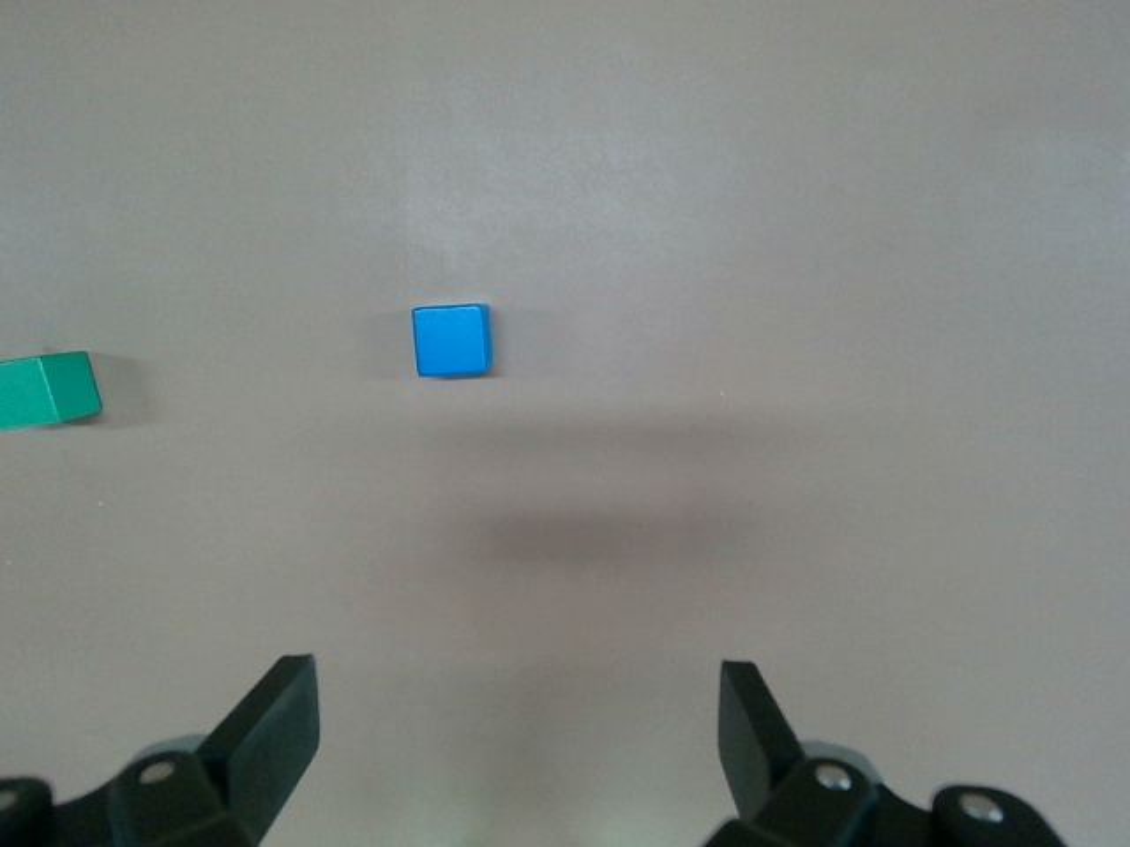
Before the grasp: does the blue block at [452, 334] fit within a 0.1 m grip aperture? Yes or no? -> yes
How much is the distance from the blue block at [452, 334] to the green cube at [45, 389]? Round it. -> They're about 30 cm apart.
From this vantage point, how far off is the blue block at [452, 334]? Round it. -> Roughly 49 cm.
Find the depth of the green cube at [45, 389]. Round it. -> Around 49 cm.
